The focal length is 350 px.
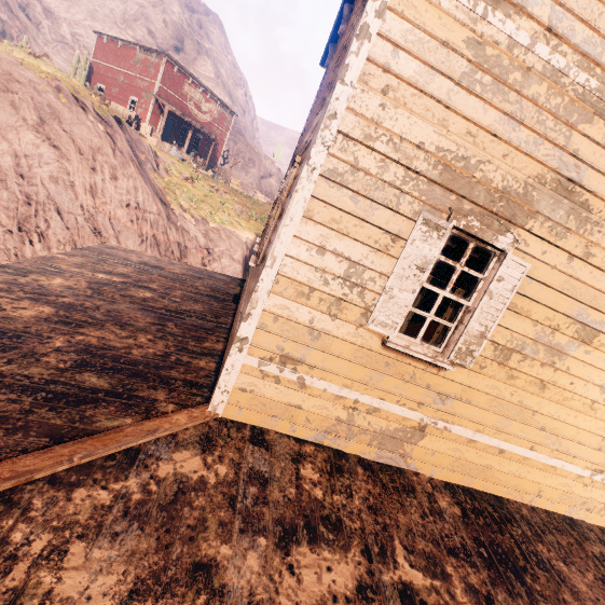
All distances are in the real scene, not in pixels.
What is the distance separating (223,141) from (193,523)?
135 ft

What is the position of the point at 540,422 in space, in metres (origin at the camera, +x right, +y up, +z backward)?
(3.26, -1.64, -4.54)

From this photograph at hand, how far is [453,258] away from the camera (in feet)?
40.0

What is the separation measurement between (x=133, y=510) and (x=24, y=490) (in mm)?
771

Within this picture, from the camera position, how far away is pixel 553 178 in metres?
3.73

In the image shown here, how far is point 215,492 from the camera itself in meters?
3.11

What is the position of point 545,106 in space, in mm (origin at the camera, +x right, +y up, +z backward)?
(2452, 1969, -3519)

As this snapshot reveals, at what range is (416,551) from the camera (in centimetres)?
338

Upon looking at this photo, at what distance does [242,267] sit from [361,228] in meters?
18.5

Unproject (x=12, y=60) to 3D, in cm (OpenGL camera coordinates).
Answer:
(-1223, 1014, -1546)

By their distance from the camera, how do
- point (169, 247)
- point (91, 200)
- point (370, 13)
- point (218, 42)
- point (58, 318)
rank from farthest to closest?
point (218, 42) > point (169, 247) > point (91, 200) > point (58, 318) > point (370, 13)

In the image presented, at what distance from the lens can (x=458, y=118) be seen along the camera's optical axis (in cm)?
349

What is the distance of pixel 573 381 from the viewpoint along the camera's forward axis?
14.5ft

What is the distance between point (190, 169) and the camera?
27.7 meters

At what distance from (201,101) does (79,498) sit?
37949 millimetres

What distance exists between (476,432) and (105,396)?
4585 millimetres

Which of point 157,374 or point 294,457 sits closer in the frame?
point 294,457

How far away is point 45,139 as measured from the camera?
14.7 metres

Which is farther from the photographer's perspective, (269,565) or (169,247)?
(169,247)

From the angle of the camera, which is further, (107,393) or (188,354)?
(188,354)

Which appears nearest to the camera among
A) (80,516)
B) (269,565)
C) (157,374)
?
(80,516)

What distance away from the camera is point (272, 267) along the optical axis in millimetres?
3636

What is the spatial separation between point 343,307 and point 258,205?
1165 inches
